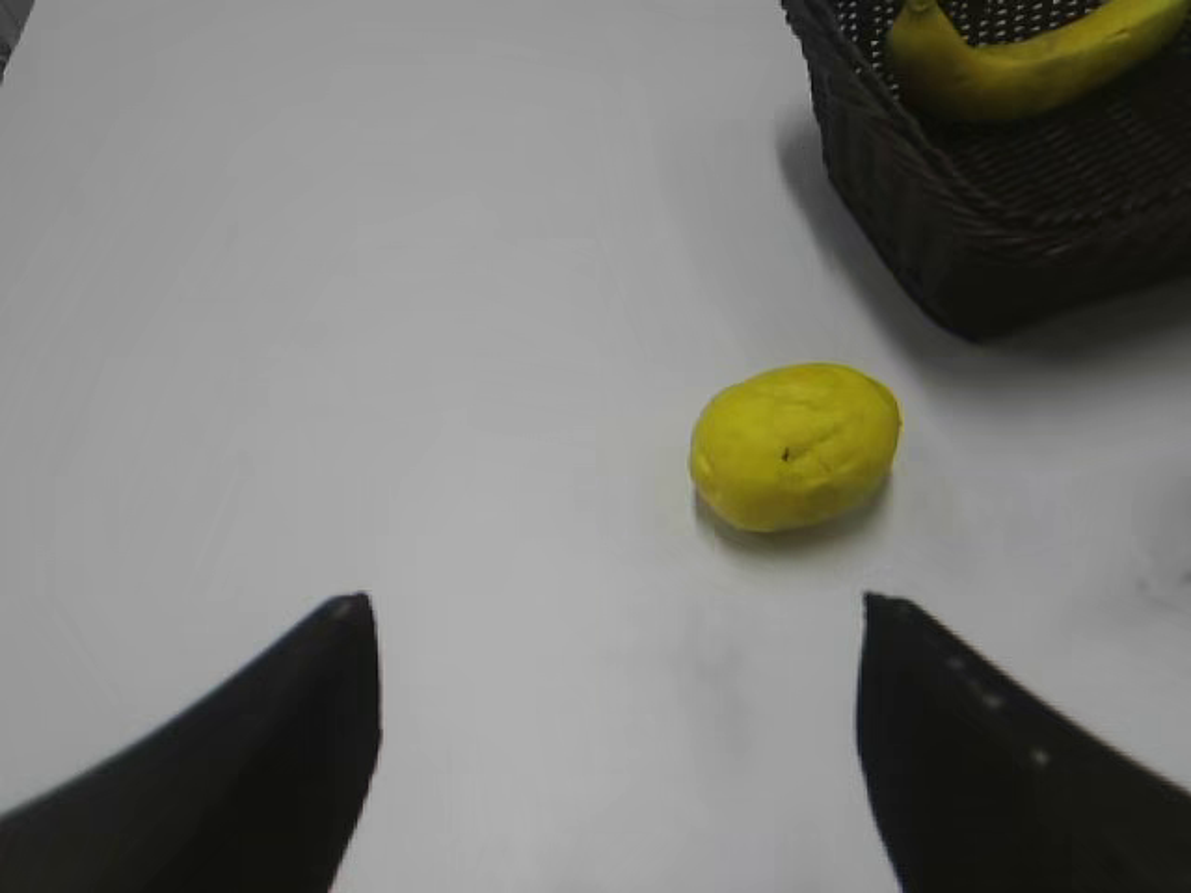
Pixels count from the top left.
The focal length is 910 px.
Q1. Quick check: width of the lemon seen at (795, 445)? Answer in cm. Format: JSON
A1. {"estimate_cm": 8.1}

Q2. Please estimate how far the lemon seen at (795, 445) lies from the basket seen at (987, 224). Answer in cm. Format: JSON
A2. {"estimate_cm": 10.4}

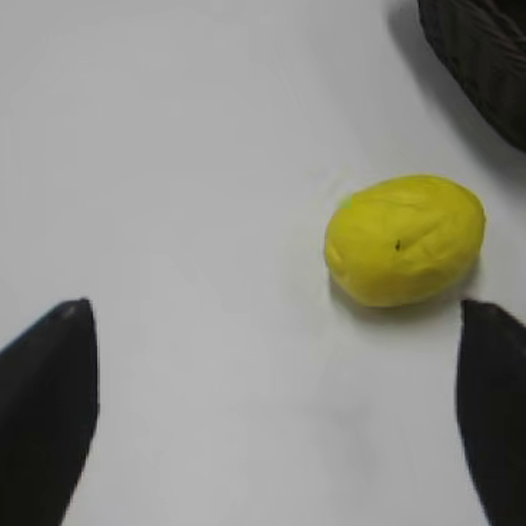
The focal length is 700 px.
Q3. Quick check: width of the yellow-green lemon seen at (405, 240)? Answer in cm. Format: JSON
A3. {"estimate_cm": 8.0}

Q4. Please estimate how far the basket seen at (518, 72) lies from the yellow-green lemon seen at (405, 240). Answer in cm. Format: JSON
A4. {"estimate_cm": 10.2}

